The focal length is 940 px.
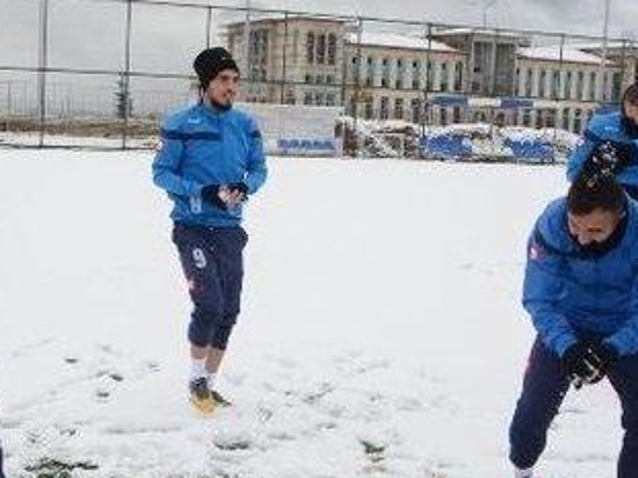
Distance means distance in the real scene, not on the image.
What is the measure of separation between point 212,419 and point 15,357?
1.60 m

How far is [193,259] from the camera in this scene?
5.26 metres

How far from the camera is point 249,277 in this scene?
8576mm

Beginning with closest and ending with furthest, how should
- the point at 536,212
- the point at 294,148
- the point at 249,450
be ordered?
the point at 249,450 < the point at 536,212 < the point at 294,148

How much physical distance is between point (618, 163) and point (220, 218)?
2.82 metres

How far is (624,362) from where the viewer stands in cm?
373

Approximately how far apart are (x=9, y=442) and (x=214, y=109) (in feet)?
6.91

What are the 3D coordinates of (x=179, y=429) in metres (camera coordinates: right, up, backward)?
(-0.73, -1.00, -4.92)

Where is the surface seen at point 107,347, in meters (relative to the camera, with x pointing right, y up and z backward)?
(-1.43, -0.74, -6.31)

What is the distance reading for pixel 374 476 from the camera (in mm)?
4435

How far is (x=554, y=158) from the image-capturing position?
98.3 feet

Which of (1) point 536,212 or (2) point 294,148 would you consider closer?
(1) point 536,212

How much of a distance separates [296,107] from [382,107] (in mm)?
40208

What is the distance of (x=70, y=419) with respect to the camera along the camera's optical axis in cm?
496

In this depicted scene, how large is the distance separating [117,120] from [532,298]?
72.8 feet

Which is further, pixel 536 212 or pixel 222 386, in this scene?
pixel 536 212

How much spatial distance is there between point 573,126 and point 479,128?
19888mm

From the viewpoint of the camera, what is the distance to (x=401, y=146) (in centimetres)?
3603

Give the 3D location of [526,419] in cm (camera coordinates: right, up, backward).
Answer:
(83, -73, -386)

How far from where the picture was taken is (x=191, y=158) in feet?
17.3

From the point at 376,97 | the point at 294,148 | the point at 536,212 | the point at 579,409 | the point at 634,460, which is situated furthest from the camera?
the point at 376,97

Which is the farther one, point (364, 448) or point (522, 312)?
point (522, 312)

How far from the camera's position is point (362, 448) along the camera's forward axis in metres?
4.80
